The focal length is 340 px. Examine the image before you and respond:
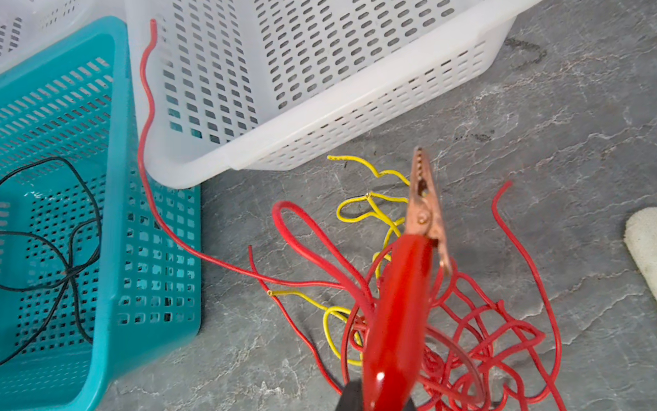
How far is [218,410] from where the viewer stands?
29.1 centimetres

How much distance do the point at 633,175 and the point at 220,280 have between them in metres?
0.318

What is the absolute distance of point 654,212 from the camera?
176 millimetres

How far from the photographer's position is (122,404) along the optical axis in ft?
1.114

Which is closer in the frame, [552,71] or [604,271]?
[604,271]

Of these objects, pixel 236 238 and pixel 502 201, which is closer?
pixel 502 201

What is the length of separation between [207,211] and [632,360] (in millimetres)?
338

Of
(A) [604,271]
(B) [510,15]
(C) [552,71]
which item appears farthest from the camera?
(C) [552,71]

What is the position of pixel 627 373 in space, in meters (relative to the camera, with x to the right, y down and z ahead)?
(0.169, 0.089, 0.173)

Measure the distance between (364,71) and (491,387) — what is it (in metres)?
0.192

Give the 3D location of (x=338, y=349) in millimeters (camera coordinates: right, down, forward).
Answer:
(9, 99, 254)

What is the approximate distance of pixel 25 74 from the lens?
32.3cm

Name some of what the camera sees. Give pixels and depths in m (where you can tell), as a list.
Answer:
- thin black cable (23,260)
- teal basket (155,255): 0.268 m
- red alligator clip (400,314): 0.078 m

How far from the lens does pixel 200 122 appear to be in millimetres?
261

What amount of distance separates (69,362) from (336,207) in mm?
298

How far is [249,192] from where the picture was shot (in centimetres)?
32.3

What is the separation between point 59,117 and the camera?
366 millimetres

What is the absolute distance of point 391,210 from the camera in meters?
0.257
